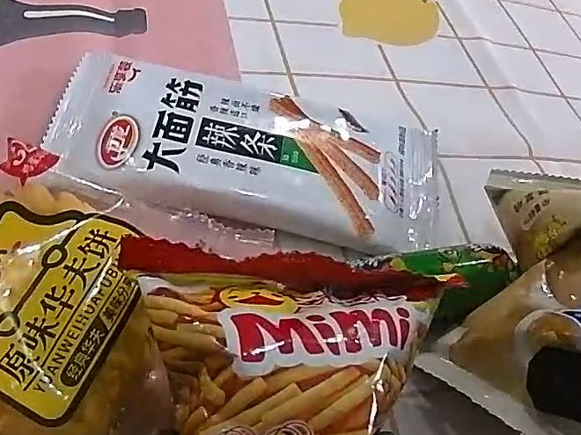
[request] Camera's view: is rightward or leftward the way to push the white spicy-strip pack @ (x=246, y=154) so it ends up touching the yellow waffle pack @ (x=0, y=346)?
[reply] Leftward
[request] If this photo were mirrored horizontally, would the yellow waffle pack @ (x=0, y=346) appear to the right or left of the white spicy-strip pack @ (x=246, y=154)?
[reply] Right
[request] A time-of-flight sensor at the camera times light round trips. Which gives the longer round trip: the white spicy-strip pack @ (x=246, y=154) or the yellow waffle pack @ (x=0, y=346)?
[reply] The white spicy-strip pack
